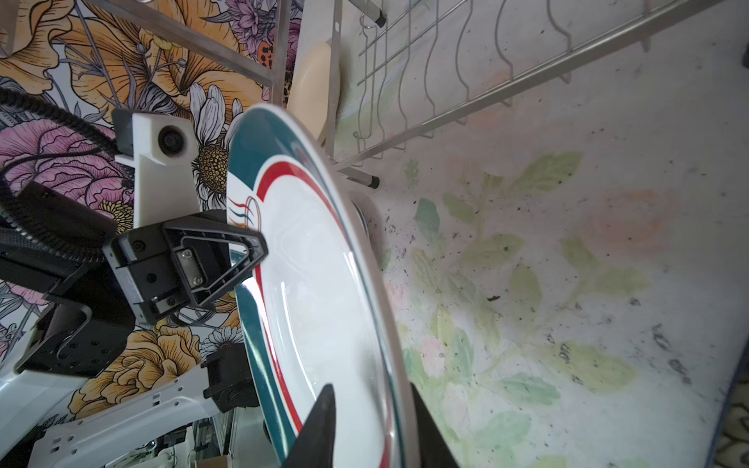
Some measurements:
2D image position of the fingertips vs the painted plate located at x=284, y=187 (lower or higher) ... lower
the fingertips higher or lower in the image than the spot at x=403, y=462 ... higher
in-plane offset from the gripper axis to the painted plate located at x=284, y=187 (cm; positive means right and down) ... -4.0, -5.3
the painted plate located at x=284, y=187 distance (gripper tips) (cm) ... 9.7
